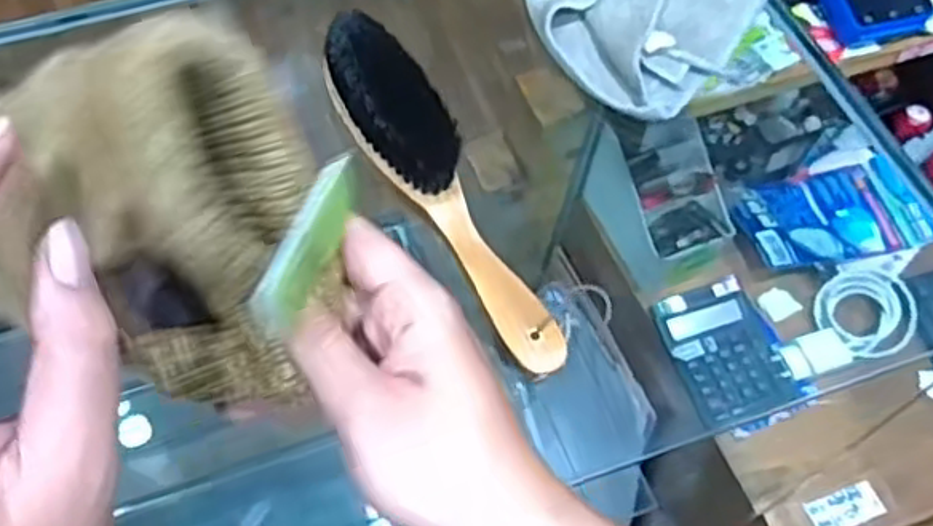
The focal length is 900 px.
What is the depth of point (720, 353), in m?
0.894
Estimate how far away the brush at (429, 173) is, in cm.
49.2
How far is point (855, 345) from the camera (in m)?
0.913
